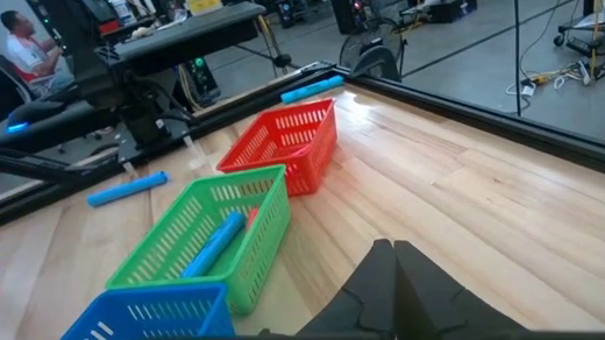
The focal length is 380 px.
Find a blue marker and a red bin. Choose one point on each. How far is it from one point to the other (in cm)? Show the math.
Blue marker: pixel (156, 179), depth ≈ 56.0 cm
Red bin: pixel (287, 139), depth ≈ 53.7 cm
Gap in the image plane ≈ 20.9 cm
Depth gap = 56.0 − 53.7 = 2.3 cm
Straight-line distance = √(gap in the image plane² + depth gap²) = √(20.9² + 2.3²) = 21.0 cm
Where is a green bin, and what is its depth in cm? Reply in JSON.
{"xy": [221, 195], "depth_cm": 40.9}
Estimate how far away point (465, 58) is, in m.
3.270
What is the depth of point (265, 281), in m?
0.332
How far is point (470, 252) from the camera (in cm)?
30.0
